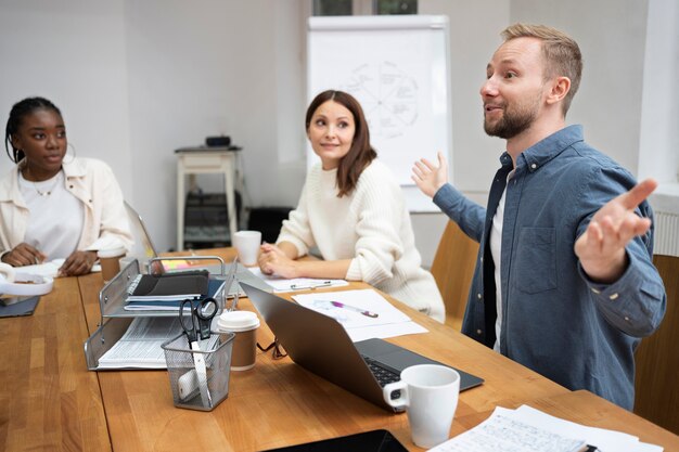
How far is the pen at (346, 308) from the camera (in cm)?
164.9
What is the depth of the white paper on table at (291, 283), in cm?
192.5
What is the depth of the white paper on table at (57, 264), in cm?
212.7
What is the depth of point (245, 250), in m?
2.188
